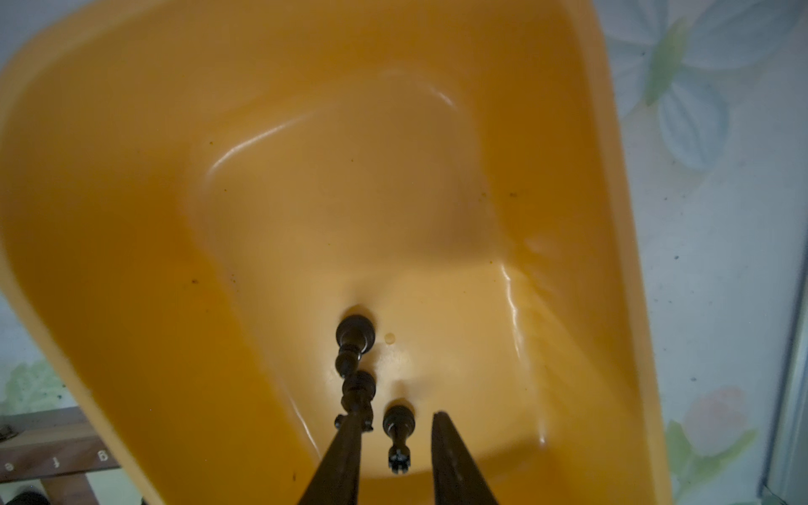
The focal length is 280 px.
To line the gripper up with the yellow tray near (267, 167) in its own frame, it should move 5.7 cm left and 6.8 cm up.
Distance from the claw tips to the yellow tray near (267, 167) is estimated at 11.4 cm.
